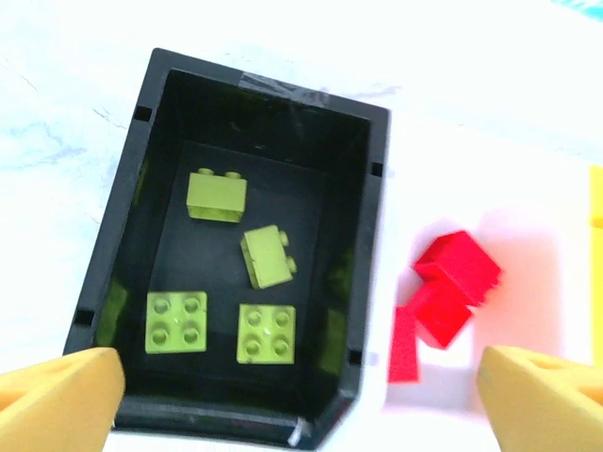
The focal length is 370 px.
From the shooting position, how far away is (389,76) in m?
0.288

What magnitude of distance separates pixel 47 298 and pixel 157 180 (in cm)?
9.9

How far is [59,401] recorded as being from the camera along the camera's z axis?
0.230ft

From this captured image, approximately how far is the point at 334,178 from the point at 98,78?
0.555 ft

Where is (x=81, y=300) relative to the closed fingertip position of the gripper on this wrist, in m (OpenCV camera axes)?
(-0.085, -0.006, 0.052)

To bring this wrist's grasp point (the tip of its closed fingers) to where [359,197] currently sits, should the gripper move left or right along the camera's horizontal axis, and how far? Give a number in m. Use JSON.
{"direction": "right", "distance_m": 0.030}

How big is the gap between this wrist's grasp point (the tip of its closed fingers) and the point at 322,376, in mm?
98

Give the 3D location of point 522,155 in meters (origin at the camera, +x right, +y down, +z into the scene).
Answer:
(0.126, -0.040, 0.204)

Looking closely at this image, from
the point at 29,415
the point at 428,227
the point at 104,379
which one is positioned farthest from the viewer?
the point at 428,227

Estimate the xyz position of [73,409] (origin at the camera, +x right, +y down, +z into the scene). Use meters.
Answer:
(-0.045, 0.037, 0.074)

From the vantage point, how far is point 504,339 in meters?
0.230

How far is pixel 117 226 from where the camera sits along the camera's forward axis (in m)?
0.152

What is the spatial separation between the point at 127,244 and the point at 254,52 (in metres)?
0.177

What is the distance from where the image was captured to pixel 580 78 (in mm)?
329

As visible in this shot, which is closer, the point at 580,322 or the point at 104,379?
the point at 104,379

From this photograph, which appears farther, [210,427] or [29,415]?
[210,427]

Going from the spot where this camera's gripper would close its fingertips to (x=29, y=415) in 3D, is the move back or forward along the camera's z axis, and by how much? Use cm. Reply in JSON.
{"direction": "back", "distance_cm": 3.0}

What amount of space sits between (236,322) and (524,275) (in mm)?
179

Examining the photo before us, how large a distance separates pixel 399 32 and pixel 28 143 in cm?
28.1

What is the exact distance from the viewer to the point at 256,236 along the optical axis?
0.208m

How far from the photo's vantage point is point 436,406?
24.4 cm

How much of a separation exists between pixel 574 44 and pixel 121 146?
0.398 meters

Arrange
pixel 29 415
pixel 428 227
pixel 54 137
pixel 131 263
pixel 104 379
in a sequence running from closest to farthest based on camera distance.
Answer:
pixel 29 415
pixel 104 379
pixel 131 263
pixel 54 137
pixel 428 227

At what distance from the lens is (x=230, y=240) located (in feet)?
0.776

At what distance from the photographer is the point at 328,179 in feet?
0.825

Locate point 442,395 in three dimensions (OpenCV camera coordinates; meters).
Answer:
(0.098, 0.113, 0.246)
